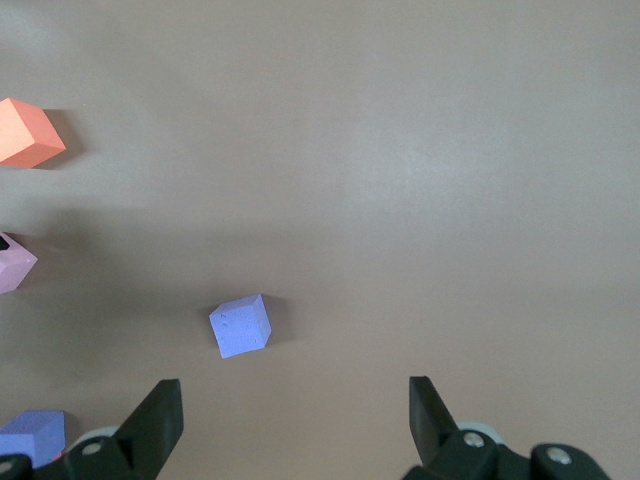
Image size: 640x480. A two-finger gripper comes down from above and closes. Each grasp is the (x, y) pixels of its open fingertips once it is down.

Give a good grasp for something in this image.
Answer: [[217, 301], [268, 343]]

